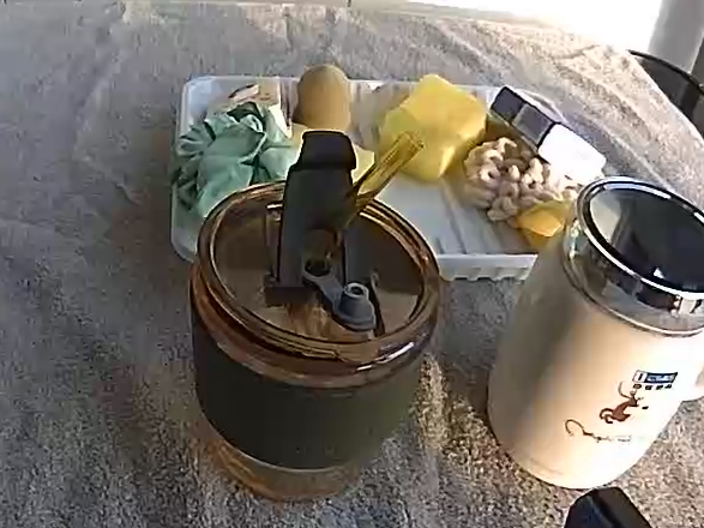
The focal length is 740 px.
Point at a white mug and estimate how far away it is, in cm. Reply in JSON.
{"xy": [623, 327], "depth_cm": 25.3}
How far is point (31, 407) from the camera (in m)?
0.330
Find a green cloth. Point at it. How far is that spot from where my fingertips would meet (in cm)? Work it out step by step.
Where the fingertips would meet: at (257, 479), depth ~ 13.1 cm
Green cloth: at (236, 148), depth ~ 37.0 cm
Forward = object depth - fingertip depth = 37.0 - 13.1 = 23.9 cm
Right of the fingertips ~ -1.1 cm
Down from the fingertips ~ -10.4 cm
Straight-line distance = sqrt(forward**2 + right**2 + down**2) = sqrt(23.9**2 + (-1.1)**2 + (-10.4)**2) = 26.1 cm
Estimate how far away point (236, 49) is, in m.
0.606
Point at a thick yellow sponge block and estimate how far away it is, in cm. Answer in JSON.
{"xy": [435, 111], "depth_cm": 47.3}
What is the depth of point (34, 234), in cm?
41.2
